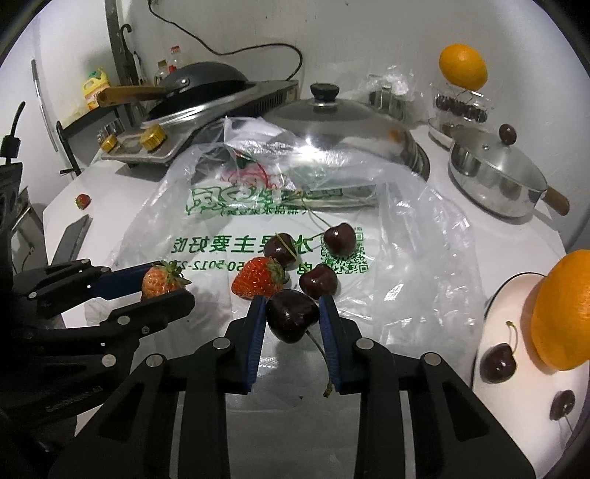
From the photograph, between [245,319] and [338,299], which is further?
[338,299]

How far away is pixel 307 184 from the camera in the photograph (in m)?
0.207

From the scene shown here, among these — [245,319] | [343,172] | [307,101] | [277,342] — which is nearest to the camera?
[245,319]

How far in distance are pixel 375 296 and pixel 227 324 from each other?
112 millimetres

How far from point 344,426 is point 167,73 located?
948mm

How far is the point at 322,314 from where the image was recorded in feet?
0.346

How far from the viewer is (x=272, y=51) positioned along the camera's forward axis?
46.6 centimetres

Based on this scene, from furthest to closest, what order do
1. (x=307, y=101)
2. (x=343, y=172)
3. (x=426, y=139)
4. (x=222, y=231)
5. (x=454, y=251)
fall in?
(x=426, y=139) → (x=307, y=101) → (x=222, y=231) → (x=343, y=172) → (x=454, y=251)

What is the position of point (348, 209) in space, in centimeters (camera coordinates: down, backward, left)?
(-3.3, -22.6, -5.8)

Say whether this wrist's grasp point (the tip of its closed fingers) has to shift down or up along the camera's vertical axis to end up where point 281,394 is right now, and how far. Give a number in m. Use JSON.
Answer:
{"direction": "down", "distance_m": 0.060}

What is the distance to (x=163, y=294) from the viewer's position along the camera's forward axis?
11.0 cm

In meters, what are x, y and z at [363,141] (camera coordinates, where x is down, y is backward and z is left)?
(-0.120, -0.245, -0.087)

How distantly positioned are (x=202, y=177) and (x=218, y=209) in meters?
0.045

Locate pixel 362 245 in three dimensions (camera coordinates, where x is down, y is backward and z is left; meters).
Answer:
(0.004, -0.196, -0.063)

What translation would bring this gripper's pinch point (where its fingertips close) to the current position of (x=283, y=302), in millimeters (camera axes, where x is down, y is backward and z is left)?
(-5, 15, 5)

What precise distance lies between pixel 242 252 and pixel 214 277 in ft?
0.113

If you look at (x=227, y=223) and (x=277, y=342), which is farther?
(x=227, y=223)

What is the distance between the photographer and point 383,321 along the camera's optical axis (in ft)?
0.440

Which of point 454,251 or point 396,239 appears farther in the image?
point 396,239

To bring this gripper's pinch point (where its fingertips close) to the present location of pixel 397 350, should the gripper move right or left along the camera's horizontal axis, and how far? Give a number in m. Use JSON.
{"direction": "right", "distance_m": 0.060}

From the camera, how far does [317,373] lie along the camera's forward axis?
0.417 ft

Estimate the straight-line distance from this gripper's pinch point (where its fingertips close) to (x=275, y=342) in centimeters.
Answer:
3.9

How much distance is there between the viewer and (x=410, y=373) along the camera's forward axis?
0.061 meters

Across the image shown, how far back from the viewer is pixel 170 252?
21.3cm

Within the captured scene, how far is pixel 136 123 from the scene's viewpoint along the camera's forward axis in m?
0.806

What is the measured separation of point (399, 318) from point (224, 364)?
10.5 cm

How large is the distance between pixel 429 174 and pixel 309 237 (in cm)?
21.1
